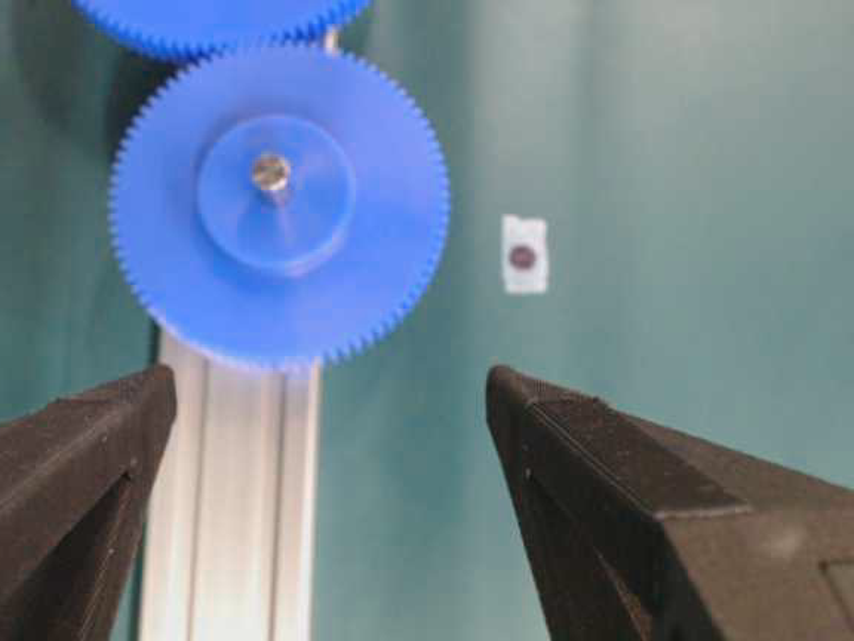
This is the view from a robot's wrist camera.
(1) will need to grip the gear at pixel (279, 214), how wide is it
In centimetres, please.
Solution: The gear at pixel (279, 214): about 12 centimetres.
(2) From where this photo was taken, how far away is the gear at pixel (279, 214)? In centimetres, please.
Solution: 33 centimetres from the camera.
